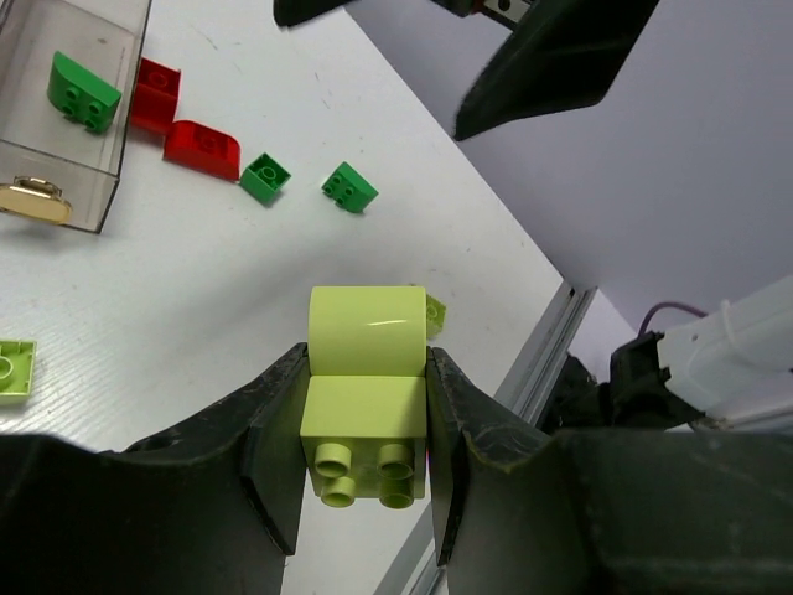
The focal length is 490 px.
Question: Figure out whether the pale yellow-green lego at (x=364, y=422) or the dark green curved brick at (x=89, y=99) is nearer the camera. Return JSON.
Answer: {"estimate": "pale yellow-green lego"}

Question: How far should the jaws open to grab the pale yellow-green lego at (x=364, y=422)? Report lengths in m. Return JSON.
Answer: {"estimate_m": 0.03}

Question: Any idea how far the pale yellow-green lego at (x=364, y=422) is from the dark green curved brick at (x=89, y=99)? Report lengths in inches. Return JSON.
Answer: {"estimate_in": 14}

